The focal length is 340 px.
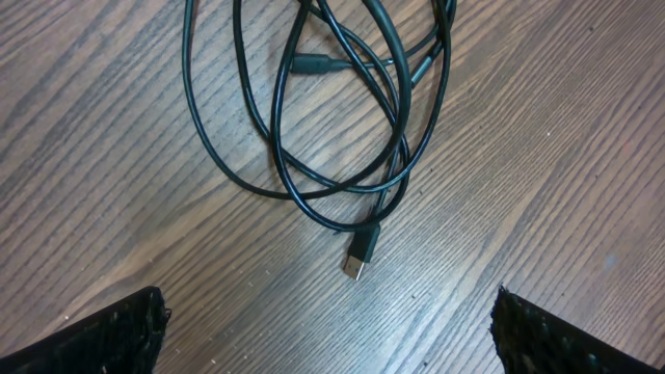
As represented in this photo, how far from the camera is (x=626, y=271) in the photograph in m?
0.278

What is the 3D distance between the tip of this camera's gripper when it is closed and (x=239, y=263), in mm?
133

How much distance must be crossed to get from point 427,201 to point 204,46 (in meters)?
0.177

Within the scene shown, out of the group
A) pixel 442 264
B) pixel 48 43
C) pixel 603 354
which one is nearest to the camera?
pixel 603 354

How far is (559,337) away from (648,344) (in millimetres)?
328

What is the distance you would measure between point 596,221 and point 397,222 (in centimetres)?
17.2

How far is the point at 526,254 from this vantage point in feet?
0.845

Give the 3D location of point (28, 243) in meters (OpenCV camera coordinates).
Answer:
(-0.173, 0.032, 0.190)

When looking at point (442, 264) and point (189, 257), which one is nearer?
point (189, 257)

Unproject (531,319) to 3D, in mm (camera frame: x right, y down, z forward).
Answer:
(46, 31, 78)

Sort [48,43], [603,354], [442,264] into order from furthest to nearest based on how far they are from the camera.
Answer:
[442,264] → [48,43] → [603,354]

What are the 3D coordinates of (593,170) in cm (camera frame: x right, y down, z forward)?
(20.8, -1.4, 26.7)

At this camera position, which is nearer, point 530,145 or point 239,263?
point 239,263

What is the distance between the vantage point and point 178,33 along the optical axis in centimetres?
20.2

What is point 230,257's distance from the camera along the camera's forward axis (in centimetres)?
21.3

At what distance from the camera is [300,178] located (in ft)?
0.722

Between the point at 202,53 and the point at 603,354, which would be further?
the point at 202,53

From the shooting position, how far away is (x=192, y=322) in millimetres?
209

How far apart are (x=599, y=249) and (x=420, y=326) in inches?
6.45

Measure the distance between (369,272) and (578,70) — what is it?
0.226 m

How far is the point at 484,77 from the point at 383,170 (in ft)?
0.338

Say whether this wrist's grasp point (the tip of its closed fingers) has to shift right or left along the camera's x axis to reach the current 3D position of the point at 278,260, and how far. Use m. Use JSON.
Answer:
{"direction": "left", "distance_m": 0.034}

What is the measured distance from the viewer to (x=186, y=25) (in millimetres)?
201

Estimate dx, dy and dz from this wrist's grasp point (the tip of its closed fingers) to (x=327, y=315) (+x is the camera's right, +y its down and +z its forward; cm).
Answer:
(-0.3, 5.2, 13.2)

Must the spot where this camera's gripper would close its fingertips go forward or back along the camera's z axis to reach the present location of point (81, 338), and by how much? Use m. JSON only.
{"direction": "back", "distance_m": 0.031}

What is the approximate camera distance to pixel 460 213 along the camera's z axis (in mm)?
244

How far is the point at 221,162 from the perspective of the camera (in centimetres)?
20.8
